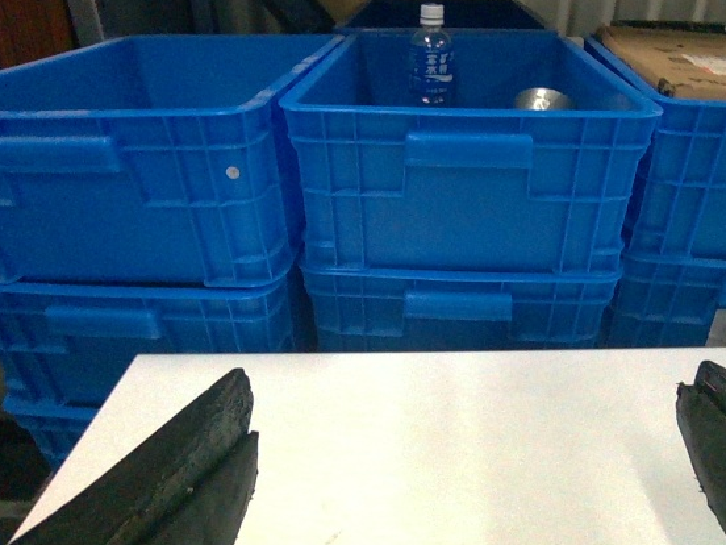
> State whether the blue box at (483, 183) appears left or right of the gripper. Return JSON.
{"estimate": "right"}
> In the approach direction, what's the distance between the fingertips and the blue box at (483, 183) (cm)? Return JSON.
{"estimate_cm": 34.6}
